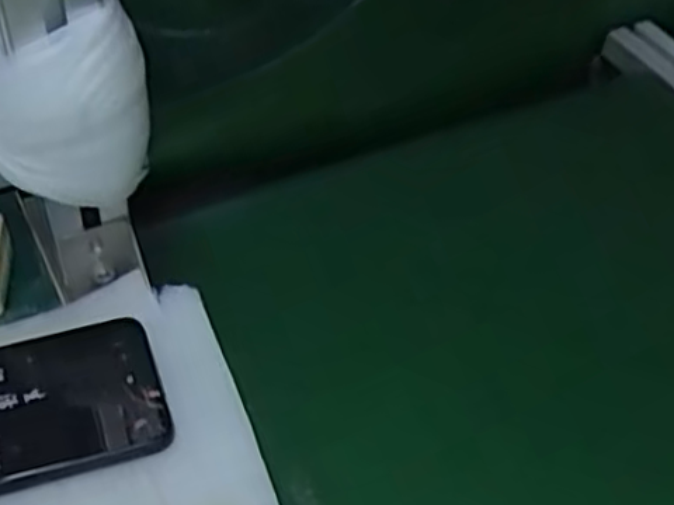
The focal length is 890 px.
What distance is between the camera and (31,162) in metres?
0.386

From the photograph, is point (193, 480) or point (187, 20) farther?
point (187, 20)

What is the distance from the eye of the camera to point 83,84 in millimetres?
363

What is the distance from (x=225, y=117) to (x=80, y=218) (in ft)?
0.562

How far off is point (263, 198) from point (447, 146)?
5.18 inches

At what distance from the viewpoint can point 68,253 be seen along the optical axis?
1.472ft

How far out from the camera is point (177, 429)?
0.397 metres

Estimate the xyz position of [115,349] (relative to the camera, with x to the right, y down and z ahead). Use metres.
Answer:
(-0.106, 0.047, 0.419)

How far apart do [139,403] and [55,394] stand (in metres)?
0.041

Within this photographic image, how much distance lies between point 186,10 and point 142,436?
14.74 inches

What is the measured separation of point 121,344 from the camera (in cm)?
42.1

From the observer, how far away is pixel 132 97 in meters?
0.382

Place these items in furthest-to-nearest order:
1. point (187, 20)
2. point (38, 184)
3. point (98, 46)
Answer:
point (187, 20), point (38, 184), point (98, 46)

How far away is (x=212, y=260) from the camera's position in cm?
58.7

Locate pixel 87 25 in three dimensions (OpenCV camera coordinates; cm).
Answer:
(-10.1, -9.2, 35.8)

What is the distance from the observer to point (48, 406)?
1.304ft

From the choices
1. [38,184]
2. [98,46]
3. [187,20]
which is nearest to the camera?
[98,46]

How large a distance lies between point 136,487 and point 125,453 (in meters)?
0.016

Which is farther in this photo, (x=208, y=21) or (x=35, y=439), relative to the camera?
(x=208, y=21)

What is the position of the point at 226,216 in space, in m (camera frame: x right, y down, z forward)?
(-0.072, -0.023, 0.574)

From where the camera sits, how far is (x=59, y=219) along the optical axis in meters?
0.434

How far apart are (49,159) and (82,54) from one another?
0.053 metres

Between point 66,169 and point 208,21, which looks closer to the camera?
point 66,169
